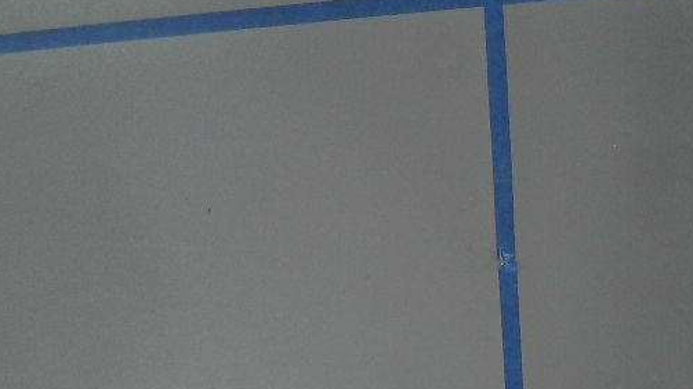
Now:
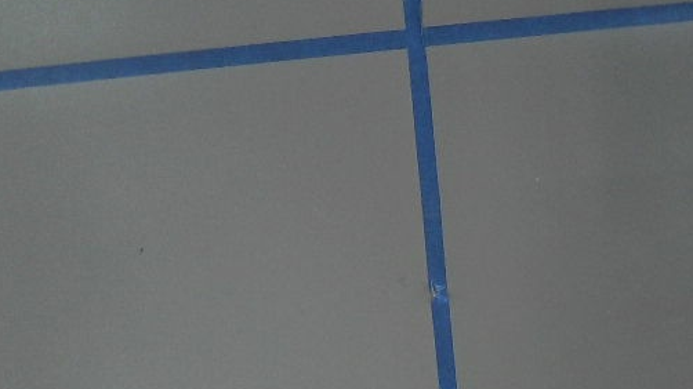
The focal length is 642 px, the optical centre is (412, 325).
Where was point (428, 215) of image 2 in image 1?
[499, 181]
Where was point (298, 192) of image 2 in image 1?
[367, 154]
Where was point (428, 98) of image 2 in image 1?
[504, 59]
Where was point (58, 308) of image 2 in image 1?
[126, 266]
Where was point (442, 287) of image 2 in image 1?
[510, 255]
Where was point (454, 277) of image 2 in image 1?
[524, 246]
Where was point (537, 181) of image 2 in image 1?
[614, 147]
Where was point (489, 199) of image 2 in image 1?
[563, 165]
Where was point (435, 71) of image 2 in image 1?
[512, 30]
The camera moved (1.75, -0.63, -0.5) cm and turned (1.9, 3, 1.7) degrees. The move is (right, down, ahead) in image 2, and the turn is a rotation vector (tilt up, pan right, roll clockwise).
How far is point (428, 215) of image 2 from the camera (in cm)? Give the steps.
Same point in image 1: (499, 181)
Lens distortion: small
Corrected for the turn = (499, 181) rotated by (-1.9, -3, -1.7) degrees = (461, 202)
Shift in x = 461 − 428 = 33 px
Pixels from centre = 461 − 412 = 49 px
Depth = (focal length × move right − pixels from centre × move ahead) / shift = (642 × 1.75 − 49 × (-0.5)) / 33 = (1123.5 − (-24.5)) / 33 = 1148 / 33 = 34.8 cm
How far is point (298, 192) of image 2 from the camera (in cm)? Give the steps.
Same point in image 1: (367, 154)
Lens distortion: small
Corrected for the turn = (367, 154) rotated by (-1.9, -3, -1.7) degrees = (329, 178)
Shift in x = 329 − 298 = 31 px
Pixels from centre = 329 − 412 = -83 px
Depth = (focal length × move right − pixels from centre × move ahead) / shift = (642 × 1.75 − (-83) × (-0.5)) / 31 = (1123.5 − 41.5) / 31 = 1082 / 31 = 34.9 cm
